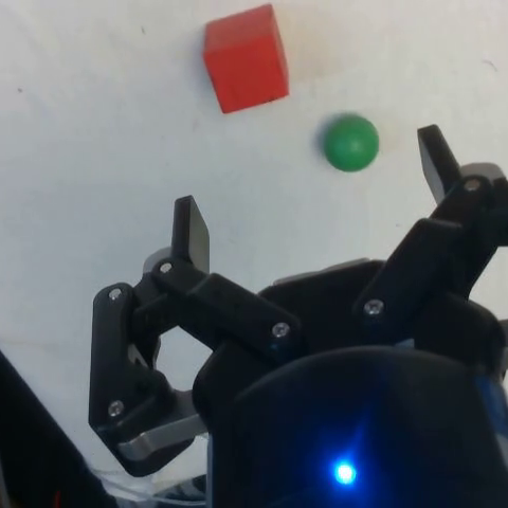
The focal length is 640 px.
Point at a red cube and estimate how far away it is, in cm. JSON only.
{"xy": [247, 71], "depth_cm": 43.8}
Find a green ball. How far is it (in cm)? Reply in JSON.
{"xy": [350, 141], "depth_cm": 49.0}
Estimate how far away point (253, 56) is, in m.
0.43
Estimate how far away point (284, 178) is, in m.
0.56
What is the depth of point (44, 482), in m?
1.15
